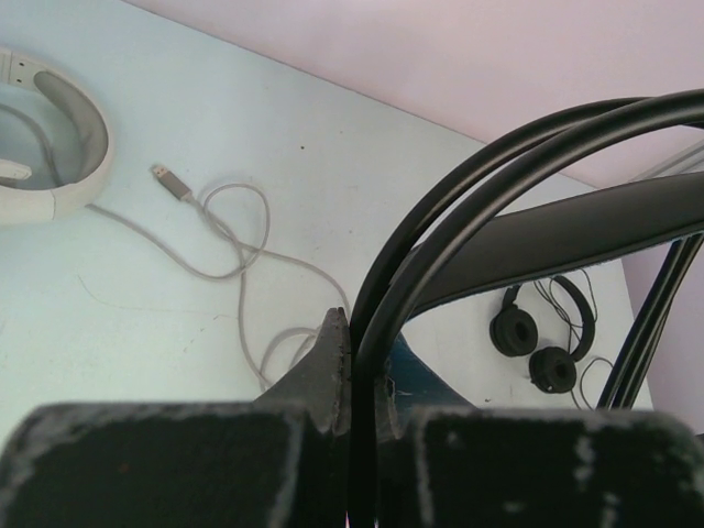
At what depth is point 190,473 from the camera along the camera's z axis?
0.106 feet

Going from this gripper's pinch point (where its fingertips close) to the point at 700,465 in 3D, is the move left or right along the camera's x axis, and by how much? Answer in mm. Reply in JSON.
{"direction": "right", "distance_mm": 20}

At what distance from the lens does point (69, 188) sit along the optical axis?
443mm

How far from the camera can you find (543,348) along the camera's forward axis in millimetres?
691

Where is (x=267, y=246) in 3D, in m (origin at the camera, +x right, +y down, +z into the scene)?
(-0.101, -0.021, 0.578)

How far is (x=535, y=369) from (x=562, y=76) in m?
0.438

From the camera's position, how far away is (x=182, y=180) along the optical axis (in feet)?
1.845

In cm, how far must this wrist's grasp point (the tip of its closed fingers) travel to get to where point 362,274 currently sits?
47.4

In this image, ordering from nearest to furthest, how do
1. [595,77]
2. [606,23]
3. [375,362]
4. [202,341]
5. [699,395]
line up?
[375,362]
[202,341]
[606,23]
[595,77]
[699,395]

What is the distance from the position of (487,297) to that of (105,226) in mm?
513

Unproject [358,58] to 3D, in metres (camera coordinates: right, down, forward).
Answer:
(0.009, -0.298, 0.687)

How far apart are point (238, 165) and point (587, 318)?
0.575m

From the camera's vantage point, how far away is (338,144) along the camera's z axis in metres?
0.687

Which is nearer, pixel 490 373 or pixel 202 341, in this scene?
pixel 202 341

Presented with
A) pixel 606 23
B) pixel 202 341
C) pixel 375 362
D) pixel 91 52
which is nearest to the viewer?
pixel 375 362

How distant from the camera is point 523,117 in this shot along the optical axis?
776 millimetres

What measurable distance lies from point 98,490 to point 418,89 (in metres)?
0.766

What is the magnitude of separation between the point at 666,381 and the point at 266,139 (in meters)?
0.784

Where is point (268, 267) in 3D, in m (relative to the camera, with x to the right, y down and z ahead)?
(-0.098, 0.005, 0.569)

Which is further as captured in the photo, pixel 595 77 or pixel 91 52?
pixel 595 77

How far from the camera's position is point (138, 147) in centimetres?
55.3

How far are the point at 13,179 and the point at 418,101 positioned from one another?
0.557 m

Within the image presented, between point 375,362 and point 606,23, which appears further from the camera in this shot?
point 606,23

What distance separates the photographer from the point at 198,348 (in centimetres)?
50.1

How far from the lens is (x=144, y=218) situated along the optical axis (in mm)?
527

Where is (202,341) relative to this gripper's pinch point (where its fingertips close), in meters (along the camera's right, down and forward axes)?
(-0.161, 0.064, 0.356)

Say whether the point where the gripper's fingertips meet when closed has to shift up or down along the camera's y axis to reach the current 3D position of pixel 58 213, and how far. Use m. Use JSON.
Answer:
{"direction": "up", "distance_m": 0.065}
